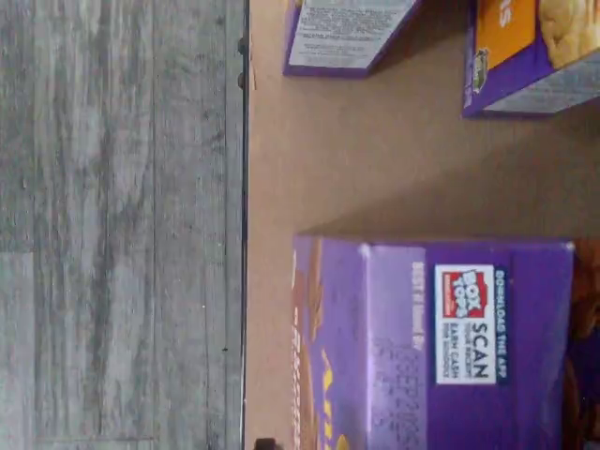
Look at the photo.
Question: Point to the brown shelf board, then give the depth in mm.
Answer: 376,169, 322 millimetres

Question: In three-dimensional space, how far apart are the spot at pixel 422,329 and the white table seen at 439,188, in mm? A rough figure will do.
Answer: I don't see any white table in this image.

